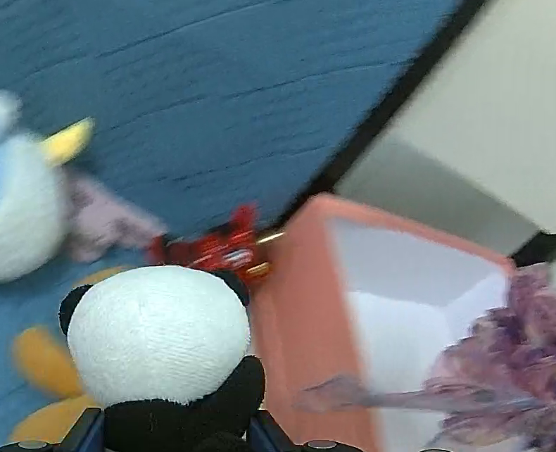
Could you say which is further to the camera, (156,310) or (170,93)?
(170,93)

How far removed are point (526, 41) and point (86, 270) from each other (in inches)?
16.34

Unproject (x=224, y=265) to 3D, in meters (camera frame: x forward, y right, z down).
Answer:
(0.405, -0.042, 0.031)

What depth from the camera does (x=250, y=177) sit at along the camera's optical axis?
1.468 ft

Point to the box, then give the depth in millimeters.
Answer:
[312,301], 418 millimeters

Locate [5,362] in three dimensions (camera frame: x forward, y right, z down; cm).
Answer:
(32.5, -19.0, 9.4)

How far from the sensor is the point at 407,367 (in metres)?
0.52

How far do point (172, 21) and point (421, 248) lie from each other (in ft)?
1.07

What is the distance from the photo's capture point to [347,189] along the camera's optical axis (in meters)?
0.48

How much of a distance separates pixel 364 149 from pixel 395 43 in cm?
10.4

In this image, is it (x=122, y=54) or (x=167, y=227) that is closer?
(x=122, y=54)

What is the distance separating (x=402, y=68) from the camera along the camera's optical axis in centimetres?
38.8

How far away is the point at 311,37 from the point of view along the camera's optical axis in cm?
35.6

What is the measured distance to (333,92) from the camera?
0.40 metres

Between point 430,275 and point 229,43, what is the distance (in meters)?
0.35

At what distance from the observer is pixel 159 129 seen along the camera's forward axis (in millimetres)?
397

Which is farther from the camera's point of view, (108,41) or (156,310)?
(108,41)

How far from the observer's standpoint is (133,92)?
0.37 meters
